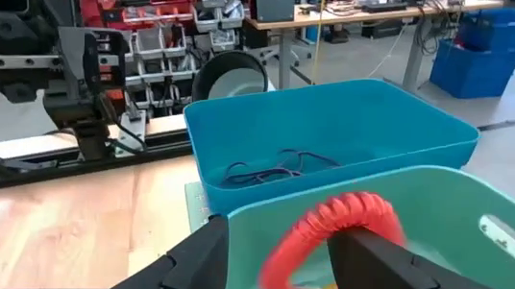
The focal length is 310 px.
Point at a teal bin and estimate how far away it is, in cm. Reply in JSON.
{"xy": [357, 121], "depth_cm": 29.4}
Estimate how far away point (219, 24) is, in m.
1.92
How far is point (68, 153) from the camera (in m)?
0.57
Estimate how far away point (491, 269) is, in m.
0.17
